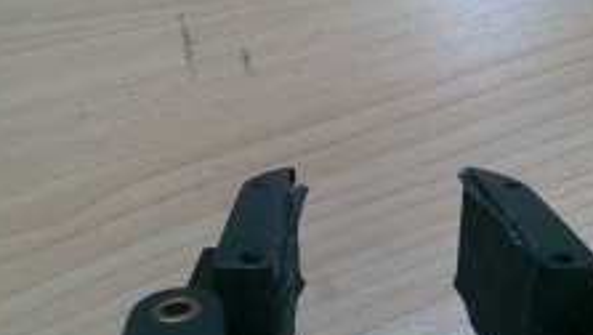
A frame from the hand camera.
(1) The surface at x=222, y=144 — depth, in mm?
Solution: 199 mm
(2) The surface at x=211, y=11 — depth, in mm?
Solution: 245 mm
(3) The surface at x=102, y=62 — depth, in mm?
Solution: 232 mm
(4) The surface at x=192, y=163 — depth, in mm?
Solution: 195 mm
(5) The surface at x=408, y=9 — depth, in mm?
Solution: 233 mm
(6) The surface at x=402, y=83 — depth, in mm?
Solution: 207 mm
